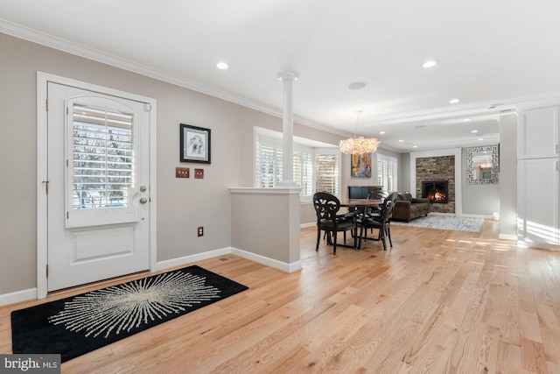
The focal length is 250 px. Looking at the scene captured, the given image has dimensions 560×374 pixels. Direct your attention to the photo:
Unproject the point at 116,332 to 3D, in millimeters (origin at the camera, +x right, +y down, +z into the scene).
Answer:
(-1160, 1033, 1777)

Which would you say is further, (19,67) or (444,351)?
(19,67)

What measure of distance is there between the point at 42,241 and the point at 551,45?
17.4 ft

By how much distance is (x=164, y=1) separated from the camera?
1.93m

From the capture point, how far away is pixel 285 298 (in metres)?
2.33

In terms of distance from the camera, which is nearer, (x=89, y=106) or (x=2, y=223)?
(x=2, y=223)

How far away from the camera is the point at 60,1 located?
6.34 ft

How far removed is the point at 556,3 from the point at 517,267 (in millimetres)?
2902

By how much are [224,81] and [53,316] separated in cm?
303

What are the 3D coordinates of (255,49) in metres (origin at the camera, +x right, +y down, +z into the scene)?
(-0.25, -1.44, 2.62)

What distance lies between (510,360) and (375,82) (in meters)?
3.16

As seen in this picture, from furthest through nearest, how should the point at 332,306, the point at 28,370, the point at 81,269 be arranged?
the point at 81,269 > the point at 332,306 > the point at 28,370

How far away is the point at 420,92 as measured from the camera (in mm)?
3803

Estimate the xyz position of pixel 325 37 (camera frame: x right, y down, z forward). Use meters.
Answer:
(0.43, -1.43, 2.39)

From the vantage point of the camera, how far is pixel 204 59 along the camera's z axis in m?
2.82

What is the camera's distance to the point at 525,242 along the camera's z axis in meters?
4.31

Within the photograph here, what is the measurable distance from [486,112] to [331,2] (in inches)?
178

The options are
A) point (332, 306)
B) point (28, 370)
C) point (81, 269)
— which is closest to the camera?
point (28, 370)

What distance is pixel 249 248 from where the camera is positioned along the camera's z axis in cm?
354

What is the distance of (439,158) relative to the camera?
353 inches

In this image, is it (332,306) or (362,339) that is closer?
(362,339)

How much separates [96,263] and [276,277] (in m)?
1.95

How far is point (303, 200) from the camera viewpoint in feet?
20.4
